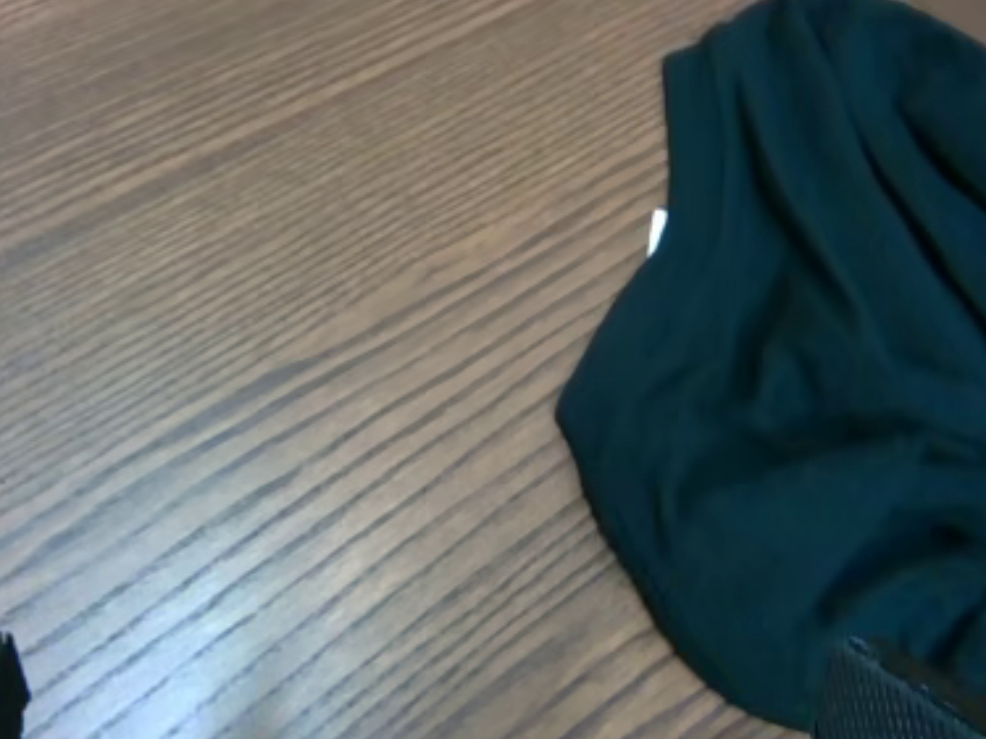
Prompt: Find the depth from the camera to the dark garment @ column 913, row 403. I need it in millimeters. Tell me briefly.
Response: 274 mm.

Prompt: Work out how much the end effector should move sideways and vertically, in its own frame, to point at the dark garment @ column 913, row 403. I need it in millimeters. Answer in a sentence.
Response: Go 159 mm to the right and 54 mm down.

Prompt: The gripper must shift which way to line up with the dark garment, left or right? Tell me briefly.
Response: Right, no doubt.

